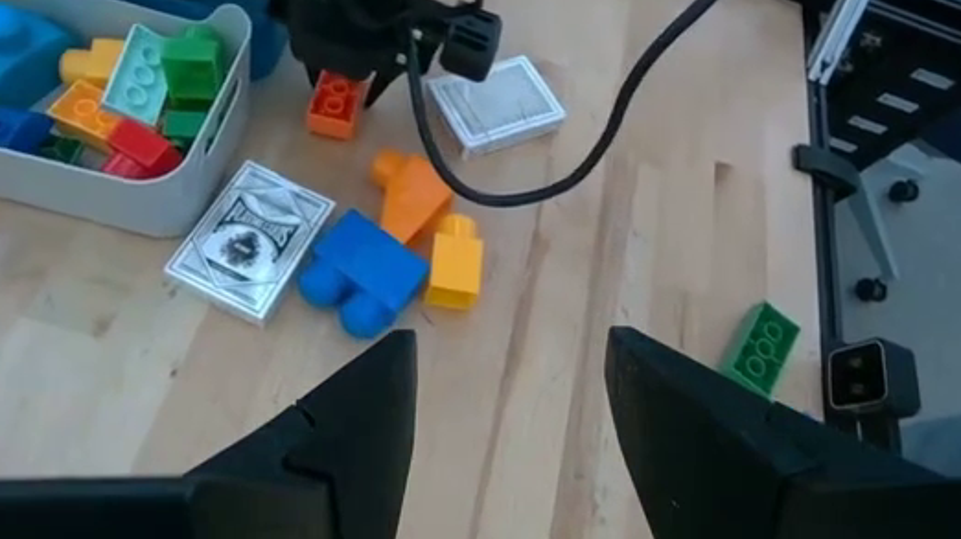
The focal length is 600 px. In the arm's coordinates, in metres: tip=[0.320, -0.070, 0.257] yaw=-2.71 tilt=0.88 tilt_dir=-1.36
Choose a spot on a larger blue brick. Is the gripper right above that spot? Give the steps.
Larger blue brick: at (359, 267)
Where the gripper would land: (355, 495)
Error right in the image ≈ -0.010 m
Error up in the image ≈ 0.124 m
Image right, in the arm's axes = (cos(yaw), sin(yaw)) = (cos(-2.71), sin(-2.71)) = (-0.908, -0.418)
Image up, in the arm's axes = (-sin(yaw), cos(yaw)) = (0.418, -0.908)
Move = error right × image right + error up × image up = -0.010 × (-0.908, -0.418) + 0.124 × (0.418, -0.908) = (0.061, -0.108) m
Target = tip + move = (0.320, -0.070) + (0.061, -0.108) = (0.381, -0.178) m
Length of the move = √(0.061² + (-0.108)²) = 0.124 m
Lined up (within 0.02 m)? 0.124 ≥ 0.02, so no
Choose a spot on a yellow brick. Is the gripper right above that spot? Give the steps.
Yellow brick: at (455, 262)
Where the gripper would land: (355, 495)
Error right in the image ≈ 0.048 m
Error up in the image ≈ 0.133 m
Image right, in the arm's axes = (cos(yaw), sin(yaw)) = (cos(-2.71), sin(-2.71)) = (-0.908, -0.418)
Image up, in the arm's axes = (-sin(yaw), cos(yaw)) = (0.418, -0.908)
Move = error right × image right + error up × image up = 0.048 × (-0.908, -0.418) + 0.133 × (0.418, -0.908) = (0.012, -0.141) m
Target = tip + move = (0.320, -0.070) + (0.012, -0.141) = (0.332, -0.211) m
Length of the move = √(0.012² + (-0.141)²) = 0.142 m
Lined up (within 0.02 m)? 0.142 ≥ 0.02, so no
